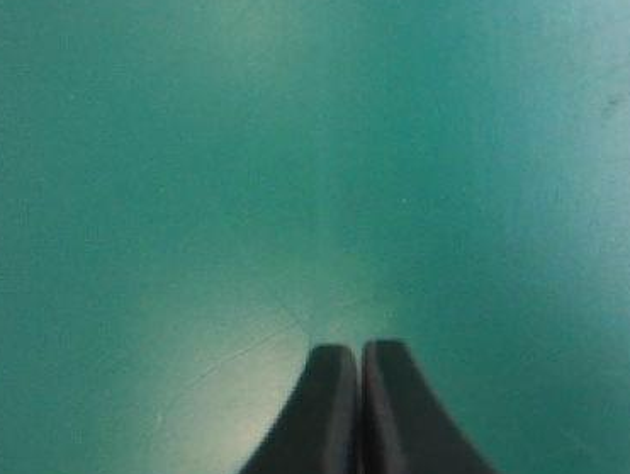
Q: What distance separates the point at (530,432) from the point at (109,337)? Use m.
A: Looks like 0.185 m.
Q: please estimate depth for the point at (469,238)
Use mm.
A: It's 334 mm away.
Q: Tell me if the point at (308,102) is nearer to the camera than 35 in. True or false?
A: true
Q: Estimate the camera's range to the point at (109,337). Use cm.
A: 38.2 cm or so.
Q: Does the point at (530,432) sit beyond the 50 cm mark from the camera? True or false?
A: false
